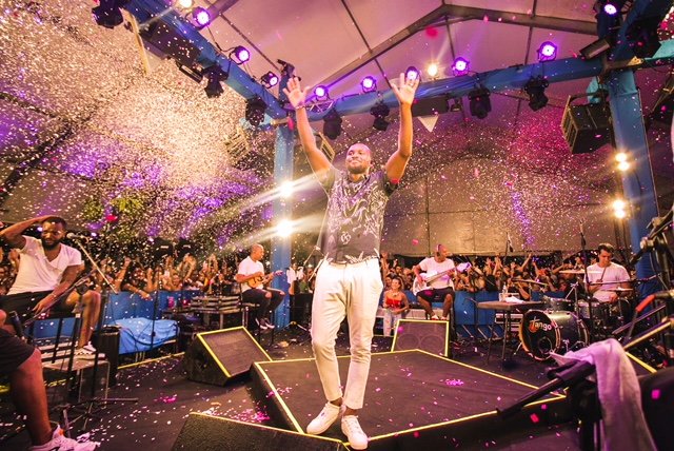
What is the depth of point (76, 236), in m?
3.58
